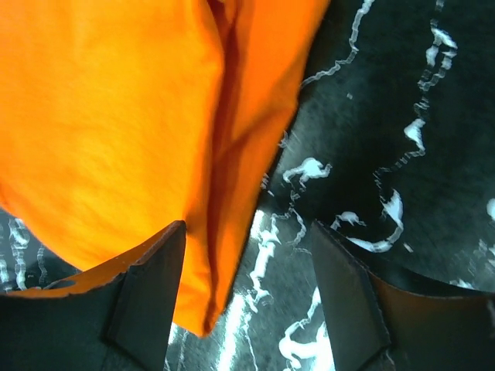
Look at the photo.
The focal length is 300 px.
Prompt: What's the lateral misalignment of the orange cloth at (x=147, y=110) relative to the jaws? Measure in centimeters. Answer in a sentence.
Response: The horizontal offset in the image from the tool tip to the orange cloth at (x=147, y=110) is 4.8 cm to the left.

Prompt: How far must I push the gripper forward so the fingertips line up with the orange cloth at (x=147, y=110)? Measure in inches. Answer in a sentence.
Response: The approach depth from the fingertips to the orange cloth at (x=147, y=110) is about 1.7 in.

